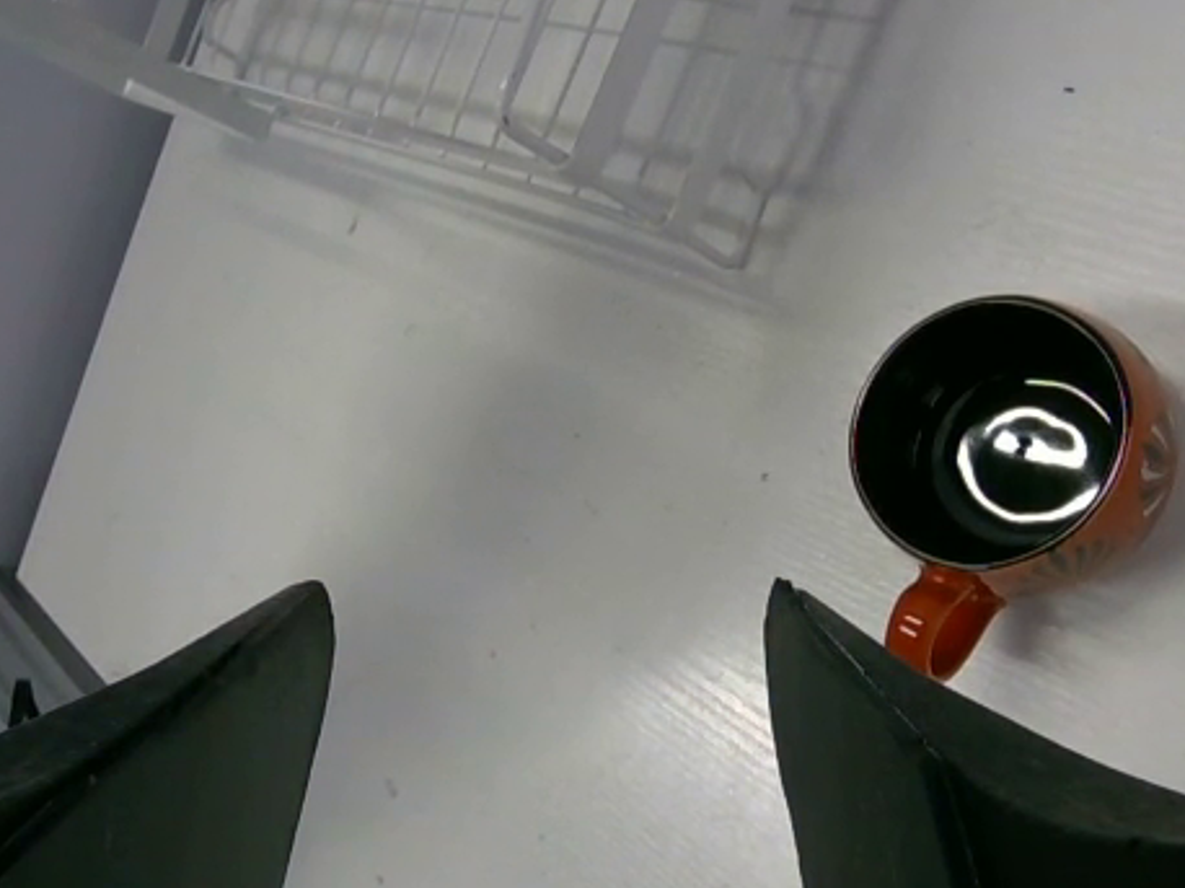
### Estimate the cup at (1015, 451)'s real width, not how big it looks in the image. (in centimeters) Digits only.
7.7

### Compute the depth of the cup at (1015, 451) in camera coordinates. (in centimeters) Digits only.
29.7

